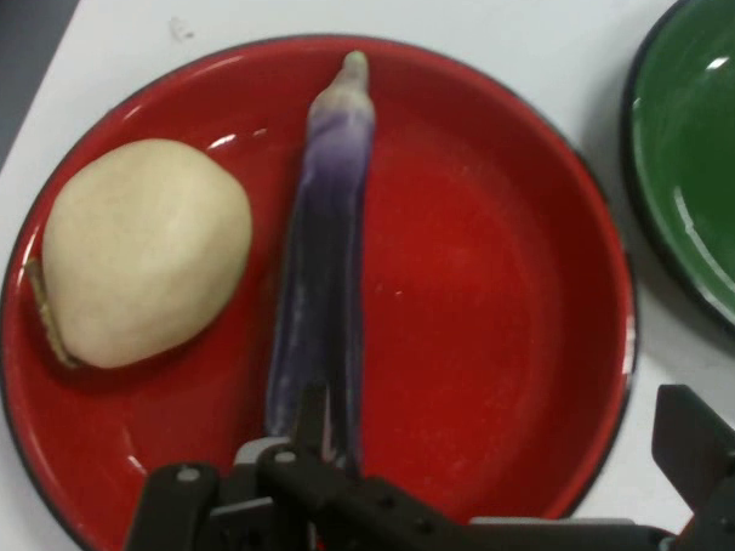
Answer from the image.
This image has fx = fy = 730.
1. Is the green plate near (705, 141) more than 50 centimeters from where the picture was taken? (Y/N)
N.
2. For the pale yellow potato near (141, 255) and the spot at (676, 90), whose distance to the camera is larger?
The spot at (676, 90).
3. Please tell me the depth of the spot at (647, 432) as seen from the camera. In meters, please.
0.289 meters.
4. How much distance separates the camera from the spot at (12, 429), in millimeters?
268 millimeters.
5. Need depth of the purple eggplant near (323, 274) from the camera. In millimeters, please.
277 millimeters.
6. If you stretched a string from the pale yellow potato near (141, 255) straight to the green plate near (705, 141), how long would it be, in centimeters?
24.8 centimeters.
